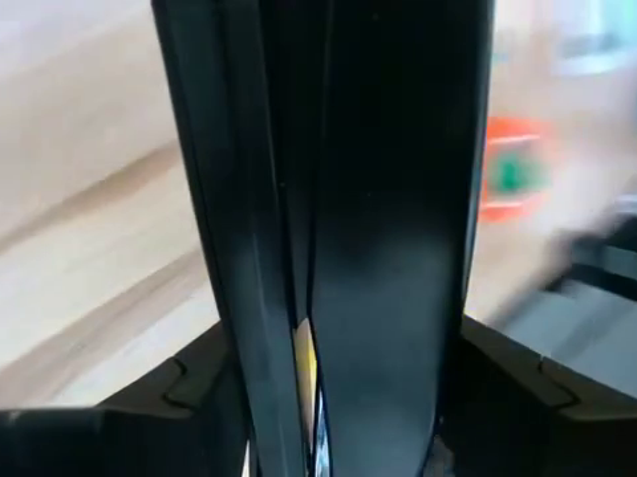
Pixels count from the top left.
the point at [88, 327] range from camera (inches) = 7.4
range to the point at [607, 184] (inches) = 15.6
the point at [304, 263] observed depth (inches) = 2.7
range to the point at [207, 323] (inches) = 8.7
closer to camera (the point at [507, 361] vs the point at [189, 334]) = point at [507, 361]
